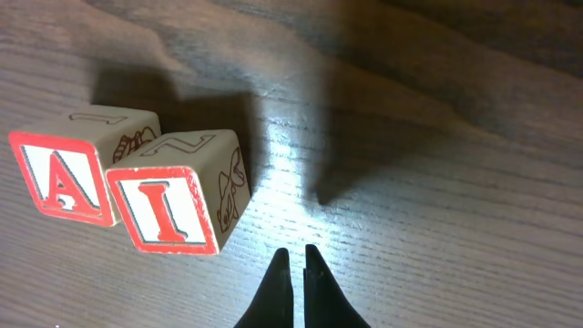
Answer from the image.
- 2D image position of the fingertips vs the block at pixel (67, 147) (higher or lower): lower
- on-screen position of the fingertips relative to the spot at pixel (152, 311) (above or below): above
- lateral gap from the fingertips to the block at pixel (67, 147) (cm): left 6.3
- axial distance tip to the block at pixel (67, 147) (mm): 6
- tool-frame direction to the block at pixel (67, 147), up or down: up
